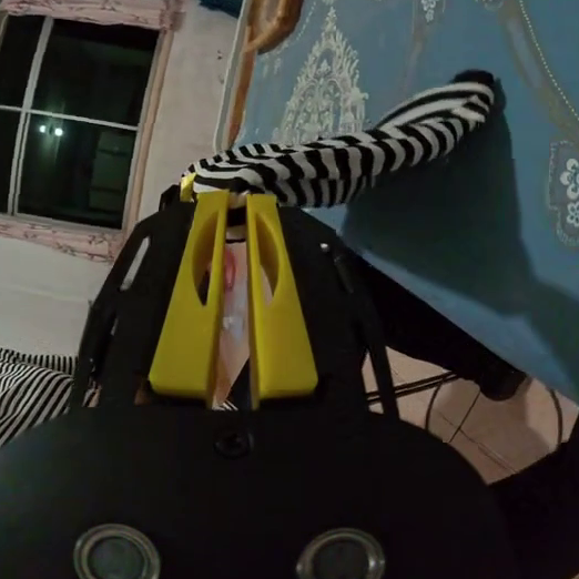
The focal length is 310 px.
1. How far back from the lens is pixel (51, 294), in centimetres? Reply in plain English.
The range from the camera to pixel (51, 294) is 336.8 cm.
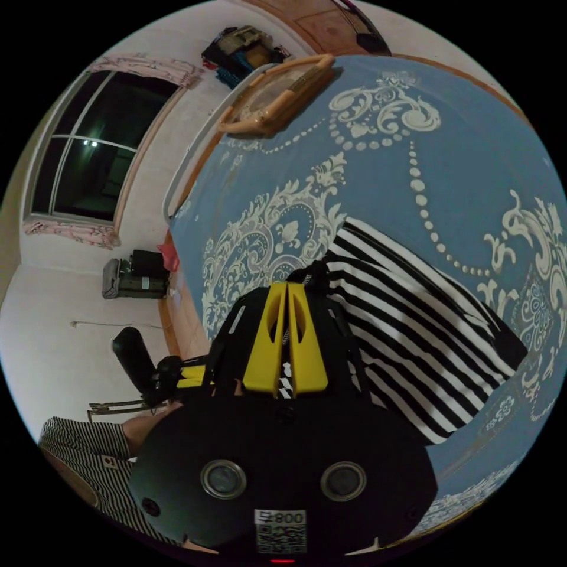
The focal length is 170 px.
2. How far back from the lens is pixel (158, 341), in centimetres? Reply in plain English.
The range from the camera to pixel (158, 341) is 225.5 cm.
